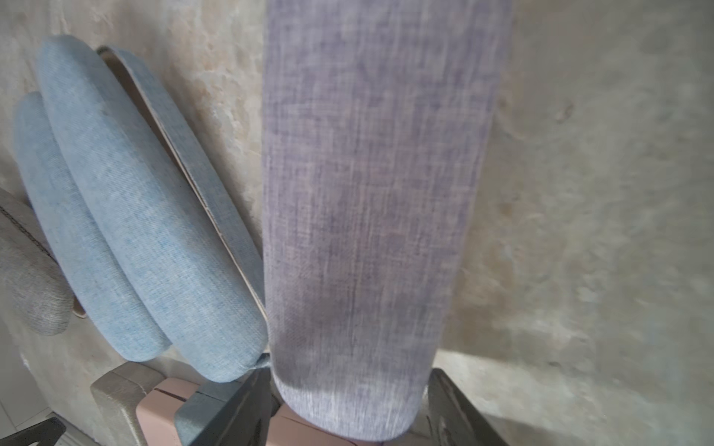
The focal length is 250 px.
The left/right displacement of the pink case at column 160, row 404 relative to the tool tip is 14.7 centimeters left.
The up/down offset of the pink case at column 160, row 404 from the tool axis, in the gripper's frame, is 11.0 centimeters down.
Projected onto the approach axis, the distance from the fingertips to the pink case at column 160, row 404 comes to 5.5 centimeters.
